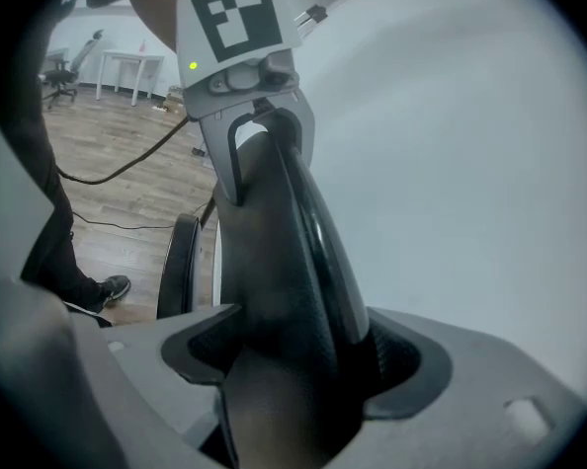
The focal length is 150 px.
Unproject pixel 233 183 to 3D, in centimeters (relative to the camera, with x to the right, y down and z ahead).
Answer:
(-5.4, -4.6, 12.5)

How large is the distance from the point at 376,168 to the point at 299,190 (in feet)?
0.45

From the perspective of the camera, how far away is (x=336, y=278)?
0.08 meters

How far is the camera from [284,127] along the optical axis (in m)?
0.14

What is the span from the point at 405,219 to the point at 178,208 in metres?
1.48

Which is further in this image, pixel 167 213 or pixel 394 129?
pixel 167 213

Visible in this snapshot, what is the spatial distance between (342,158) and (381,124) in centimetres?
8.2

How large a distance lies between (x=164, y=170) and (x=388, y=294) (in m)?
1.90

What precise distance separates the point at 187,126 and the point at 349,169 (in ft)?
8.92

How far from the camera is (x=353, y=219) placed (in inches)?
7.26

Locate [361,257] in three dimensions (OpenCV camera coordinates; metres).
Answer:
(0.080, 0.027, 0.165)

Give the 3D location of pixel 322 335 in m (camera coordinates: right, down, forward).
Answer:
(0.016, 0.057, 0.074)

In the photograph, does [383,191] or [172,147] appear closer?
[383,191]

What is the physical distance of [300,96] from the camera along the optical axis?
0.11 metres

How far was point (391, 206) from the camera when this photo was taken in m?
0.15

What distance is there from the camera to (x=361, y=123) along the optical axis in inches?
8.05

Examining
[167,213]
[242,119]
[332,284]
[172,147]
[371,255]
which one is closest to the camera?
[332,284]

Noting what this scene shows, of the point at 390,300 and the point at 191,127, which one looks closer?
the point at 390,300

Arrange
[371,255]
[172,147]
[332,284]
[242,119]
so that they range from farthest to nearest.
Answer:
[172,147], [371,255], [242,119], [332,284]

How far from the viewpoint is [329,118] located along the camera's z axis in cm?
26.9

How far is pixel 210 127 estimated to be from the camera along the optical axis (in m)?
0.09

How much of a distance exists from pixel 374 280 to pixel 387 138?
19.0cm

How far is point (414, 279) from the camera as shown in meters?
0.12
